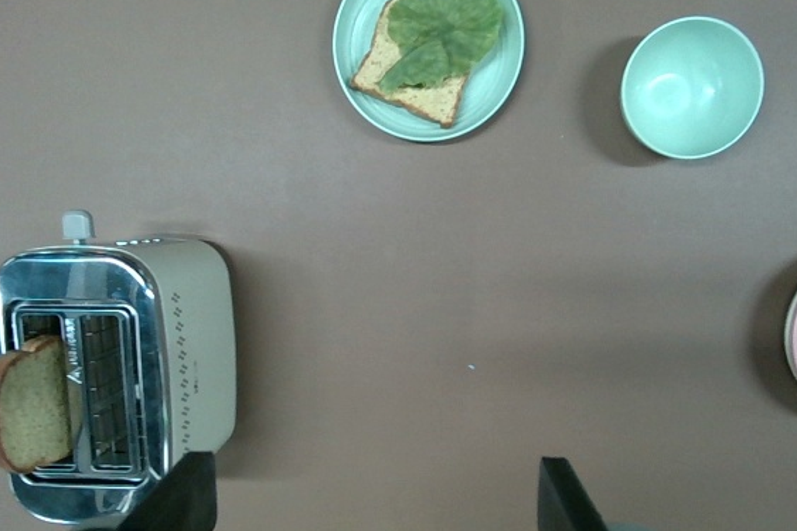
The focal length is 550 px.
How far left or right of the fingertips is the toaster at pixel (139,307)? Left by 21.8 cm
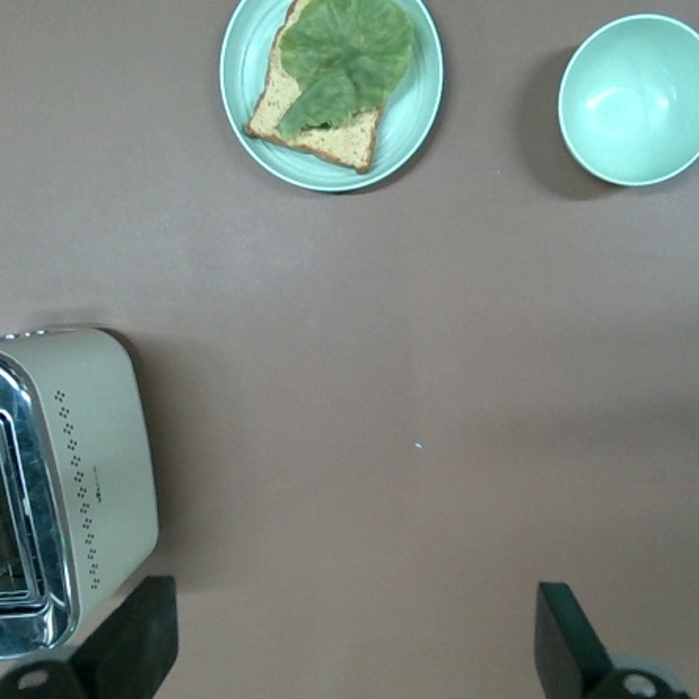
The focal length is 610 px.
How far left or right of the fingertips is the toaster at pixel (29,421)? Left by 25.6 cm
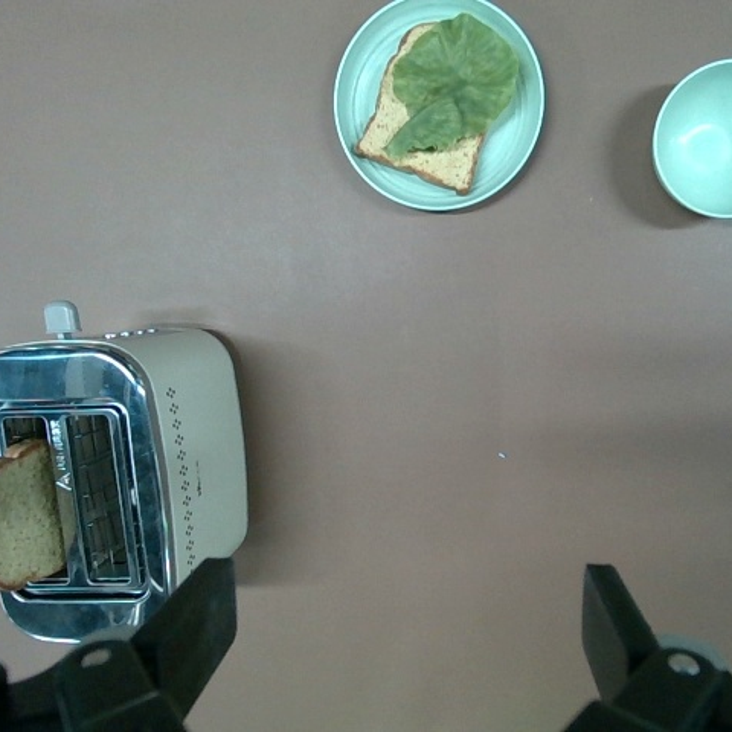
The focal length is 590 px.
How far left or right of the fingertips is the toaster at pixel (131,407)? Left by 23.1 cm
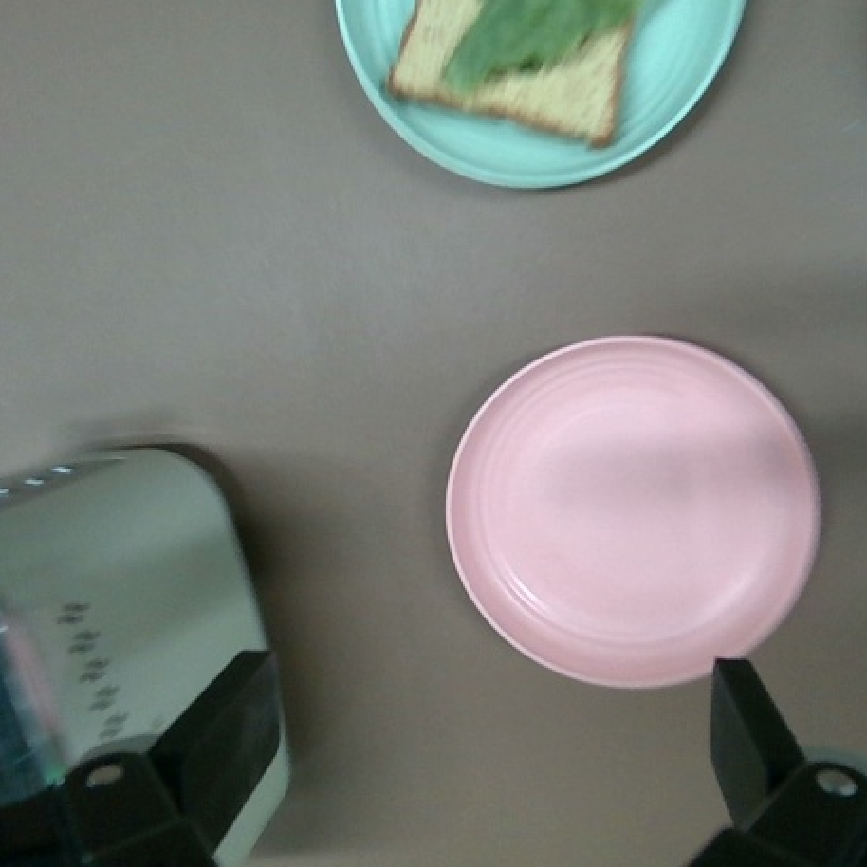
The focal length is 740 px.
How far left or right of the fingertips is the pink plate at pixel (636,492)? Right by 6.3 cm
